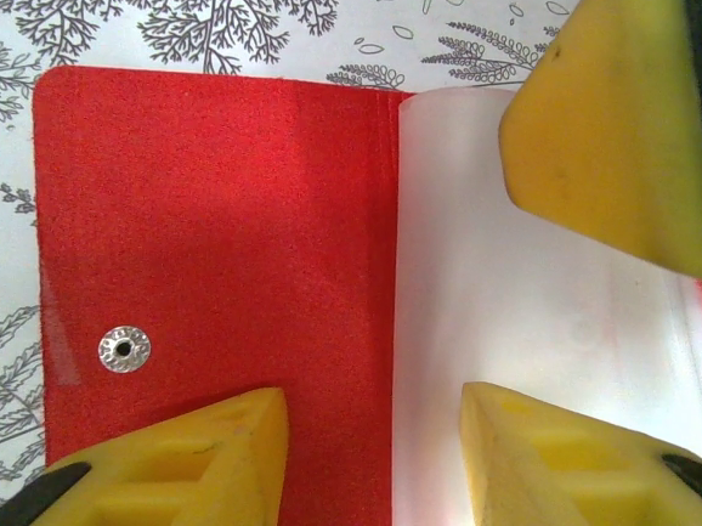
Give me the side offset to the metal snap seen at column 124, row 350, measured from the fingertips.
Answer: 48 mm left.
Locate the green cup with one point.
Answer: I can't spot any green cup.
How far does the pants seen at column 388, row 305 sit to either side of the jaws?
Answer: This photo doesn't show any pants.
